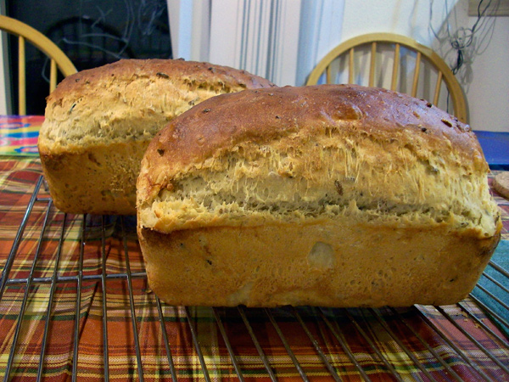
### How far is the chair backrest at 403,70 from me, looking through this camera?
Around 142.6 centimetres.

